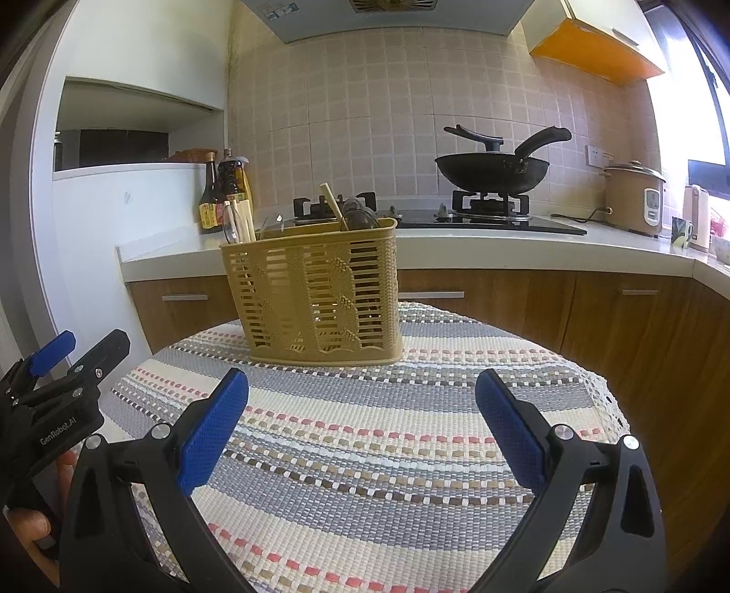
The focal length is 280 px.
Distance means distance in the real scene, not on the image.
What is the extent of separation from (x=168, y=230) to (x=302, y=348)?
0.70 meters

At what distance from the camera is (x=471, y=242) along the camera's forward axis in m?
0.40

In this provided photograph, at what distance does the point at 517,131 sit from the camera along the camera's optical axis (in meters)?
0.79

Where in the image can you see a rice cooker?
(634, 195)

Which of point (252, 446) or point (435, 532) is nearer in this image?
point (435, 532)

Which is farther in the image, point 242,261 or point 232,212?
point 232,212

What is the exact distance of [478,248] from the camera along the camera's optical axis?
15.65 inches

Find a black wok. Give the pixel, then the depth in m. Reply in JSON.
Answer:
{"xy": [493, 171], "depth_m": 0.539}

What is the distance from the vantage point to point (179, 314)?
1.764ft

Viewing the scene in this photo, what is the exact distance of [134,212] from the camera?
1.771 ft

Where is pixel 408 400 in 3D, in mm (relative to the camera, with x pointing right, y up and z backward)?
(41, -96, -244)

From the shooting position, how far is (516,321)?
454 millimetres

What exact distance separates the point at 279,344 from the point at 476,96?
1037 mm

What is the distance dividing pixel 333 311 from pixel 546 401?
0.753 ft

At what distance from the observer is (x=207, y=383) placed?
285 mm

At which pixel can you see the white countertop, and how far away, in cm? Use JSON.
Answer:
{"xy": [456, 248], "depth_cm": 40.2}

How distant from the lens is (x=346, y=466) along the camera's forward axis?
0.18 metres

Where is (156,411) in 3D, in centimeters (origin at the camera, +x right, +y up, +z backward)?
(-23.1, -12.9, -23.2)

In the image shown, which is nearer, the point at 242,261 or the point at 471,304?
the point at 242,261
